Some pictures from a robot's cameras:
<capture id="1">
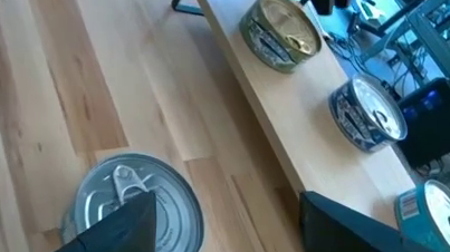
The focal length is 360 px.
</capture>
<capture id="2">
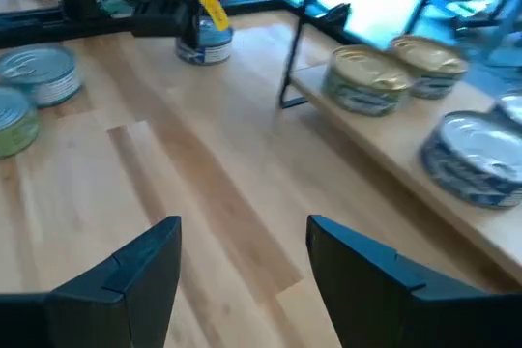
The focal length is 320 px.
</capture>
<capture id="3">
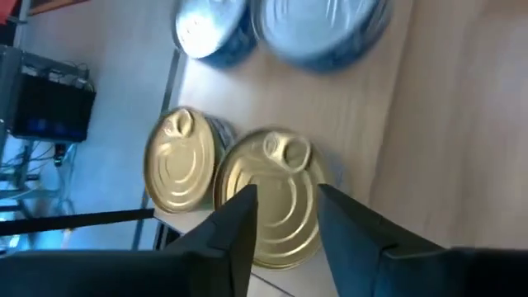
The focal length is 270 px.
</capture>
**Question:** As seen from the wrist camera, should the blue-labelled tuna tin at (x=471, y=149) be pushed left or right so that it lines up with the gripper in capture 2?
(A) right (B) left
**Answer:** B

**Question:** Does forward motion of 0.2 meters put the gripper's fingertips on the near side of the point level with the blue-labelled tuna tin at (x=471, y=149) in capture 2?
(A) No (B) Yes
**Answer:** A

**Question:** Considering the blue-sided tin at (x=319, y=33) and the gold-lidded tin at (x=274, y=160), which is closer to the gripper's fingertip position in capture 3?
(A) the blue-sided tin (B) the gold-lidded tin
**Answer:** B

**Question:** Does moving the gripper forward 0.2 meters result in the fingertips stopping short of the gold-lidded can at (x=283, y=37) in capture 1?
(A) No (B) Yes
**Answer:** B

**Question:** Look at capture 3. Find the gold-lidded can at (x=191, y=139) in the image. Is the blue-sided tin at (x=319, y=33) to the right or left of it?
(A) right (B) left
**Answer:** A

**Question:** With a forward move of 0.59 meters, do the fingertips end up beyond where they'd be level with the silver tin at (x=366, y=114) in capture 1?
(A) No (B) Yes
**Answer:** B

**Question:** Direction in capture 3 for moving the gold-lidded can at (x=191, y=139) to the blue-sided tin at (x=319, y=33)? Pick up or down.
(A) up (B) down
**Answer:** A

